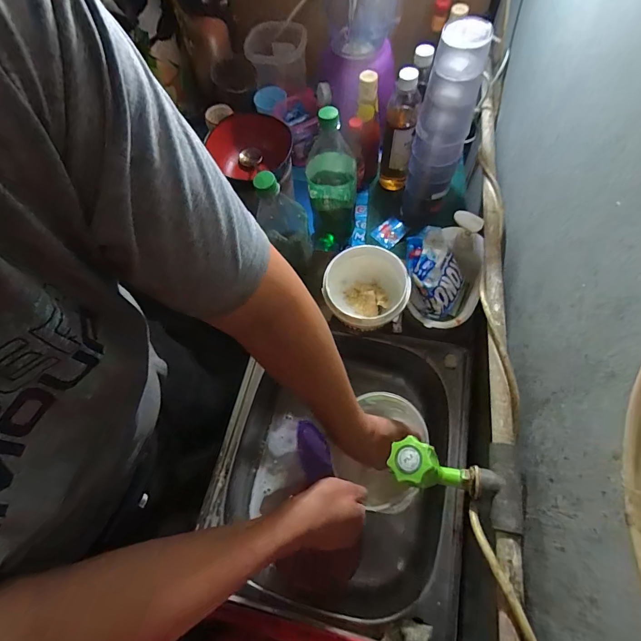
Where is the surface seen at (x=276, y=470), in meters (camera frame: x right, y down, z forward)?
(-0.088, 0.300, 0.718)

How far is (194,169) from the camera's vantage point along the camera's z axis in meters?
0.24

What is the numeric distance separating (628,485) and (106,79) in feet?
1.25

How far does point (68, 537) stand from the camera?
1.060 feet

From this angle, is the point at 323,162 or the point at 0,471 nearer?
the point at 0,471

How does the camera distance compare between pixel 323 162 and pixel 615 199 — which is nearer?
pixel 615 199

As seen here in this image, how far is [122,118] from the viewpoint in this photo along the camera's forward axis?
19.0 centimetres

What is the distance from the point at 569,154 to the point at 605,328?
0.843ft

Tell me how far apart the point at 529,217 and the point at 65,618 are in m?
0.67

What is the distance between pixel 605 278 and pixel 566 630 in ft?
1.06

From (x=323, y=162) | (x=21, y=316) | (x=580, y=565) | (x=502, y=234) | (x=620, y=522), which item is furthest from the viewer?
(x=323, y=162)

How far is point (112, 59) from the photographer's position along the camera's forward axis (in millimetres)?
179

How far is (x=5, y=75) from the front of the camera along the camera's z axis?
0.15 metres

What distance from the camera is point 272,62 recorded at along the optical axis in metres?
0.86

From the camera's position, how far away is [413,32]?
0.85m

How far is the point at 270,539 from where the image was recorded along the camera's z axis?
1.174ft

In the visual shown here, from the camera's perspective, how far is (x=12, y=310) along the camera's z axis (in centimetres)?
19.7

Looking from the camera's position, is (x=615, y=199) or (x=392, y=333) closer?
(x=615, y=199)

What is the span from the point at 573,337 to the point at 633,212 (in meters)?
0.13

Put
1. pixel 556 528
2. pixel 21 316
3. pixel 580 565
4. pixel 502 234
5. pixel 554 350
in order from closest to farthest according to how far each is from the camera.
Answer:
1. pixel 21 316
2. pixel 580 565
3. pixel 556 528
4. pixel 554 350
5. pixel 502 234

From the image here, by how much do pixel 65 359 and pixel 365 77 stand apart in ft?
2.15

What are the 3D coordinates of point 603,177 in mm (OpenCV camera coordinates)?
(282, -143, 356)

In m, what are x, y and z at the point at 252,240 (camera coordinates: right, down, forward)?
(-0.057, -0.066, 0.298)
